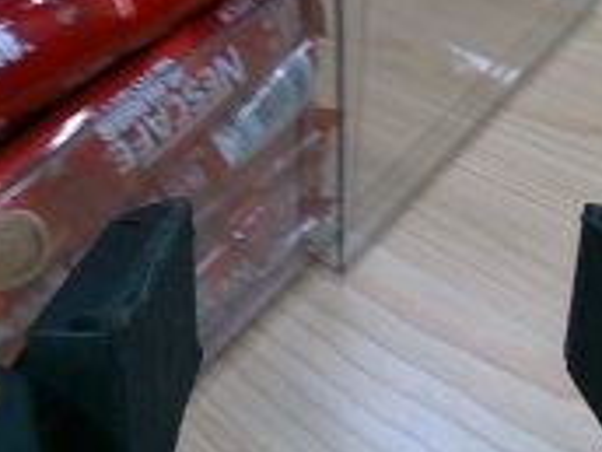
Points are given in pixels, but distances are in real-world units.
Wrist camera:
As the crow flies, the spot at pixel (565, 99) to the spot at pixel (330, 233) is 120 mm.
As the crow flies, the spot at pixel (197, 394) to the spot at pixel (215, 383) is 6 mm.
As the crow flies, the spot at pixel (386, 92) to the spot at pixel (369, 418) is 87 mm.
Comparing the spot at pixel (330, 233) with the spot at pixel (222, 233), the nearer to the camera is the spot at pixel (222, 233).
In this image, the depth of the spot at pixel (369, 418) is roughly 204 mm.
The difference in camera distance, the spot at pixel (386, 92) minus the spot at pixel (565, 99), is -86 mm.
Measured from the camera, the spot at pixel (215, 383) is 213 mm away.
